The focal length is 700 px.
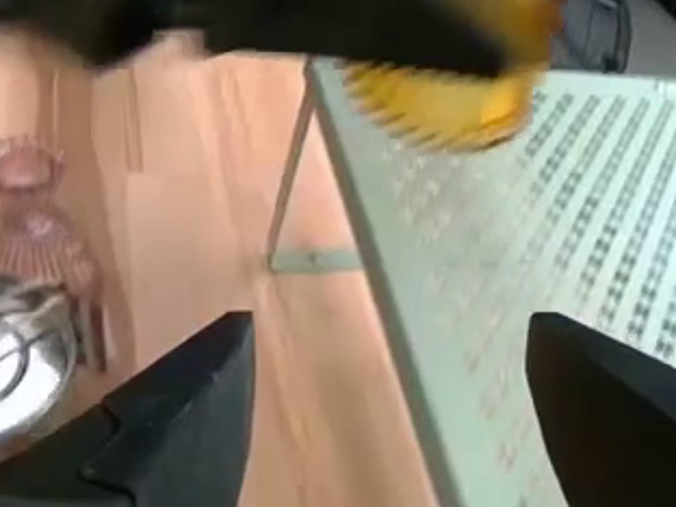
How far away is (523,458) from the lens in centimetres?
20.5

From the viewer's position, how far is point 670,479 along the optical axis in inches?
2.78

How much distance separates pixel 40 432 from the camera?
0.257 metres

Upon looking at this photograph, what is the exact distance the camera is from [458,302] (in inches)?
9.44

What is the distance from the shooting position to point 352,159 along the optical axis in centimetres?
27.8

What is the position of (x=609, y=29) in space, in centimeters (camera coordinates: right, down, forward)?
(72.7, -60.0, 184.3)

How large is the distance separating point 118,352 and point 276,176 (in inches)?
6.82

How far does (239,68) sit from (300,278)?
0.712ft

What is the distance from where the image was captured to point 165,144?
48.3cm

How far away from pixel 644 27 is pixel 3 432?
3069 mm

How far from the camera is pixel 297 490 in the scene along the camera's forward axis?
343 millimetres

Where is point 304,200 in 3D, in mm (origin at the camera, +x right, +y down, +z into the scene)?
(-23, -36, 476)

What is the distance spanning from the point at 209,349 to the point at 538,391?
0.047 meters

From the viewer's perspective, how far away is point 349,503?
1.128ft

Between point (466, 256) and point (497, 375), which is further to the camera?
point (466, 256)

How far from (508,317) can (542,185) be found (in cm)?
8.1

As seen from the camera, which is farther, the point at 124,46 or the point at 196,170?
the point at 196,170

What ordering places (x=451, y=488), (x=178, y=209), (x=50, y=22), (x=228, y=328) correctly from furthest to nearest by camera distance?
(x=178, y=209)
(x=451, y=488)
(x=50, y=22)
(x=228, y=328)

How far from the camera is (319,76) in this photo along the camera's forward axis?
309 millimetres

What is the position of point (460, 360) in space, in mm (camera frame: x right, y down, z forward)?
(39, 34, 224)

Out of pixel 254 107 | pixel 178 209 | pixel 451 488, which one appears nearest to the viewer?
pixel 451 488

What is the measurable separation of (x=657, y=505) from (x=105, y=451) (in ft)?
0.182

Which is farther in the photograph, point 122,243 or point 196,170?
point 196,170
